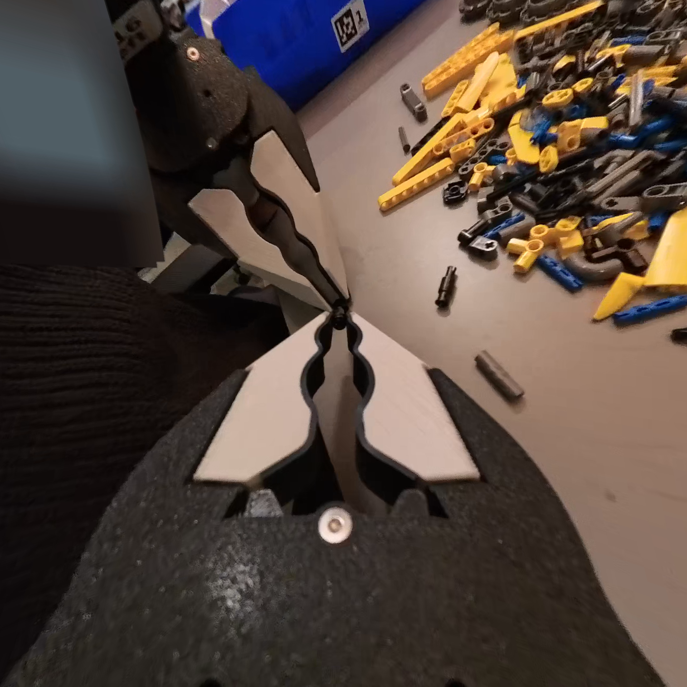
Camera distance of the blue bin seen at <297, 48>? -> Roughly 12.2 inches
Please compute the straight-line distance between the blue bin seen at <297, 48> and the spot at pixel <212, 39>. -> Roughly 8.8 inches
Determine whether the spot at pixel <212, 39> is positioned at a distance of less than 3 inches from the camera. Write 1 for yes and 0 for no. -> 0
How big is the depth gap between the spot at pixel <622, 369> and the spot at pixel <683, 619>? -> Roughly 1.2 inches
